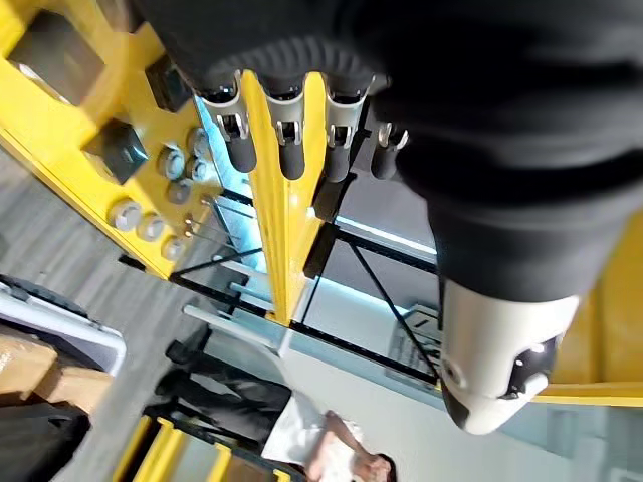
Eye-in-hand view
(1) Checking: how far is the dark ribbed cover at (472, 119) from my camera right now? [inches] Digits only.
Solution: 2
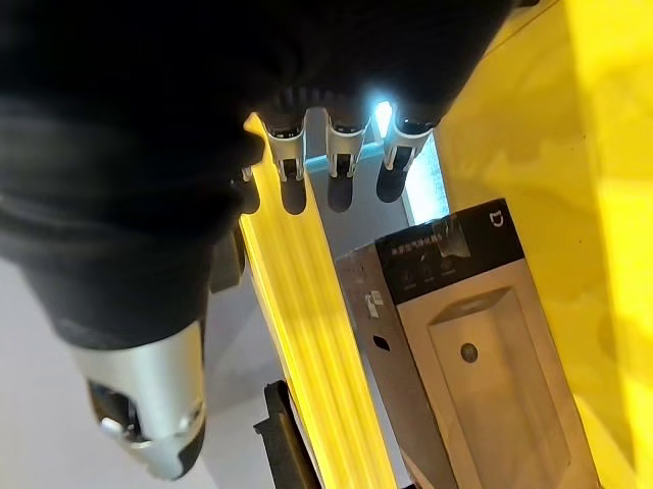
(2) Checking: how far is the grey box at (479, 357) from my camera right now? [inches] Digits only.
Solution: 20
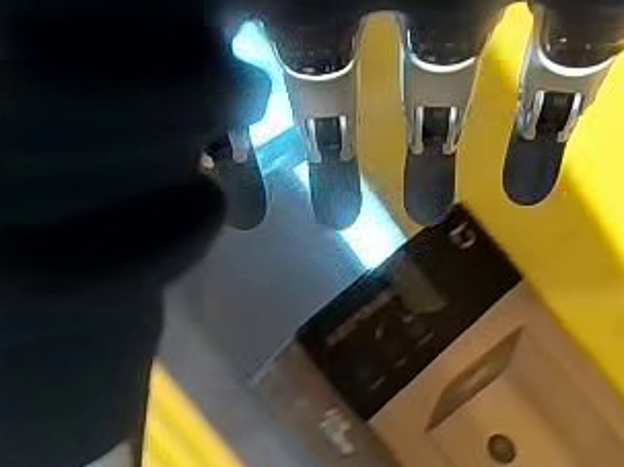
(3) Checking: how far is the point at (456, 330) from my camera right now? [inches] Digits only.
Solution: 26
